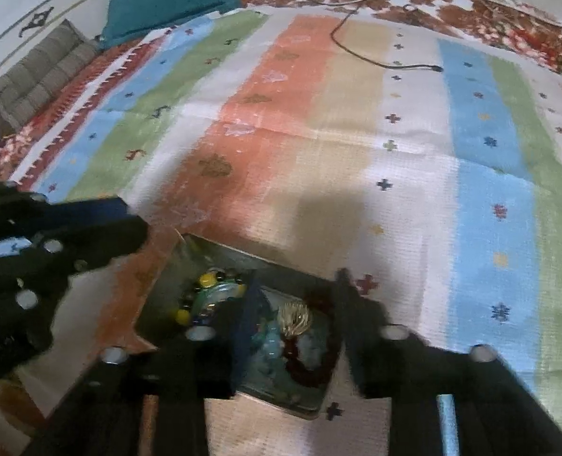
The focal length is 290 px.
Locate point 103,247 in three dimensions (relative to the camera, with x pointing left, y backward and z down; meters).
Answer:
(0.070, -0.100, 0.009)

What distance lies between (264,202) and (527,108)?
1.580ft

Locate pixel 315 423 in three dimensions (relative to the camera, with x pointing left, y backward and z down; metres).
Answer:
(-0.024, -0.190, 0.153)

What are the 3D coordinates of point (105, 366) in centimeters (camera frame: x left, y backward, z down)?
(4.8, -6.3, 3.8)

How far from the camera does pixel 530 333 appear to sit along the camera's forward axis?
0.632 feet

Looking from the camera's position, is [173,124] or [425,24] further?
[425,24]

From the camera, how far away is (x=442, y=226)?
26.2 centimetres

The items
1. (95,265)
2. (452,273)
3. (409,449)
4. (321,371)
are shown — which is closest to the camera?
(409,449)

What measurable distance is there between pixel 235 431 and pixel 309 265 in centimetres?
16.1

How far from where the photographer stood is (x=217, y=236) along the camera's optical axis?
0.932ft

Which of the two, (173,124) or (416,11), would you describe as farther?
(416,11)

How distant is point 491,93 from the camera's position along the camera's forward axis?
0.362m

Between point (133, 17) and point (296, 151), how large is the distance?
70.7 cm

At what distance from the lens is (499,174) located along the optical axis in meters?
0.278

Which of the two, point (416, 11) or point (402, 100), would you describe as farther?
point (416, 11)

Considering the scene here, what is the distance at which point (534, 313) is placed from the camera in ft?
0.659

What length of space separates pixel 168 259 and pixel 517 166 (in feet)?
1.345

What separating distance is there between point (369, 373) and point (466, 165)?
12.25 inches

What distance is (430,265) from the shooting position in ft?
0.803

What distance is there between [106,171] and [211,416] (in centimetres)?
33.7

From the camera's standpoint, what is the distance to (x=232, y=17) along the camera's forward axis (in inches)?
21.68

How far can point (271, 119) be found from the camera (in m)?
0.362

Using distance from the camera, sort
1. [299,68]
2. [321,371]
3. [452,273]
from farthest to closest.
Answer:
[299,68] → [452,273] → [321,371]
